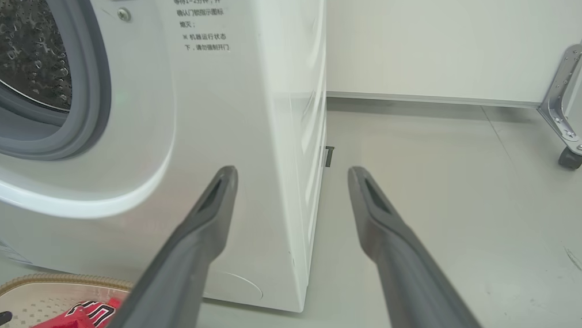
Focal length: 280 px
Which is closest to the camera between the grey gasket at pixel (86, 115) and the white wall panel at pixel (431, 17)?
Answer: the grey gasket
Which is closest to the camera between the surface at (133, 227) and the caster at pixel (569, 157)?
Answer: the surface at (133, 227)
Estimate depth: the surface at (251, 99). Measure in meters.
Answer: 0.184 meters
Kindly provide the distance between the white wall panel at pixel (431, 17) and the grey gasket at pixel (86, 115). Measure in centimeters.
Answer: 71.5 centimeters
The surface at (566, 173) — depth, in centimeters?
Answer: 65.5 centimeters
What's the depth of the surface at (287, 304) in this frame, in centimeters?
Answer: 41.3 centimeters
